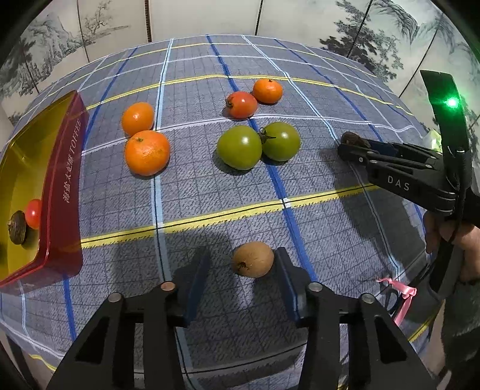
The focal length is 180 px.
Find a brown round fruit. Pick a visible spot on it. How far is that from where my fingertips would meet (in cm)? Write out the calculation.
Where the fingertips would meet: pixel (239, 251), depth ≈ 13.1 cm
Brown round fruit: pixel (252, 257), depth ≈ 10.8 cm
Forward = object depth − fingertip depth = 10.8 − 13.1 = -2.3 cm
Right of the fingertips ≈ 0.8 cm
Down from the fingertips ≈ -0.2 cm
Distance = √(forward² + right² + down²) = √((-2.3)² + 0.8² + (-0.2)²) = 2.4 cm
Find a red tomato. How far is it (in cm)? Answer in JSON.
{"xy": [242, 104], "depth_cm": 17.0}
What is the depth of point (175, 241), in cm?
12.8
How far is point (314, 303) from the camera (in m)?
0.069
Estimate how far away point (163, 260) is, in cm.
12.1
